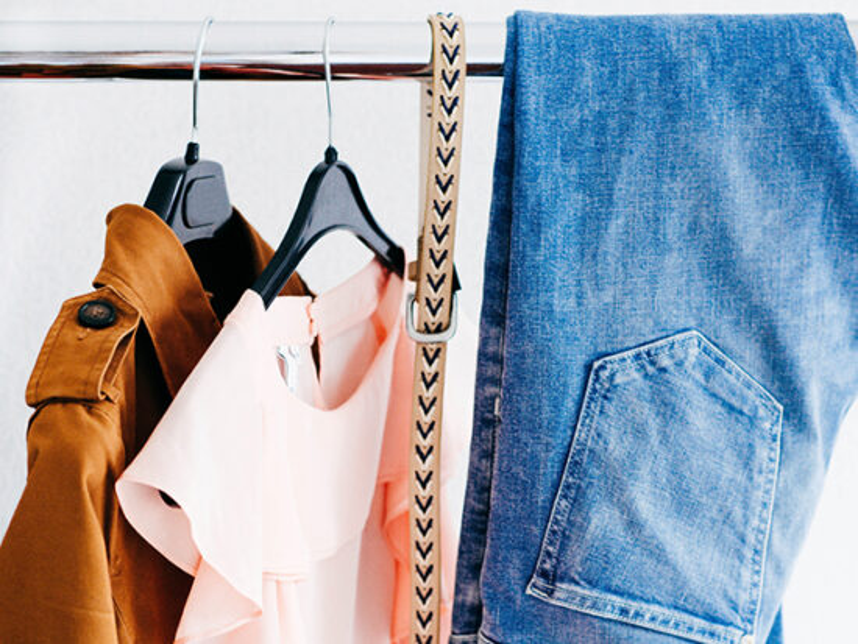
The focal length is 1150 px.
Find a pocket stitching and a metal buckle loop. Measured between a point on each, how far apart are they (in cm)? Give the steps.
Pocket stitching: at (582, 451), depth ≈ 60.2 cm
Metal buckle loop: at (436, 334), depth ≈ 63.3 cm
Offset in the image plane ≈ 9.8 cm
Depth offset = 63.3 - 60.2 = 3.1 cm
Straight-line distance = √(offset in the image plane² + depth offset²) = √(9.8² + 3.1²) = 10.3 cm
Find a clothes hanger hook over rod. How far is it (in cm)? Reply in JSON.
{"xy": [328, 84], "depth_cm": 62.2}
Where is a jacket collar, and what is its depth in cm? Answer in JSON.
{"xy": [172, 284], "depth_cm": 60.5}
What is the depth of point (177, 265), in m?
0.605
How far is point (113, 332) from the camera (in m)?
0.565
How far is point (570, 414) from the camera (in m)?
0.601
